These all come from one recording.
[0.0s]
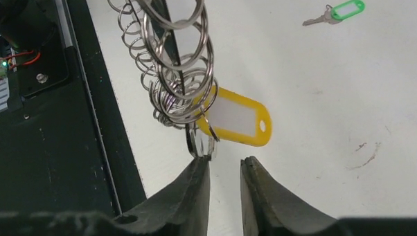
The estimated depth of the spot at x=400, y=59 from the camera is 34.7 centimetres.
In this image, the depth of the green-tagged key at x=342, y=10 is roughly 39.1 centimetres.
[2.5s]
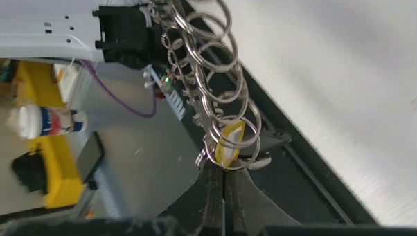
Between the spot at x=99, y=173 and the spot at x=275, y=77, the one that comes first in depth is the spot at x=275, y=77.
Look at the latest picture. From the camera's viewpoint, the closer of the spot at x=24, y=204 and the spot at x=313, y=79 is the spot at x=313, y=79.
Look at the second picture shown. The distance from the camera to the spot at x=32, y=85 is 208.8 centimetres.
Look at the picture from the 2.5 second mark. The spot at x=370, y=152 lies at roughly 31.1 centimetres from the camera.
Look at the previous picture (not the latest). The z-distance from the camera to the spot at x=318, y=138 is 31.9 centimetres.
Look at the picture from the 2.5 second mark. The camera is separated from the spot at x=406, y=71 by 28.6 centimetres.
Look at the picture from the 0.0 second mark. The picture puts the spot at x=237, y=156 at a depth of 32.7 centimetres.
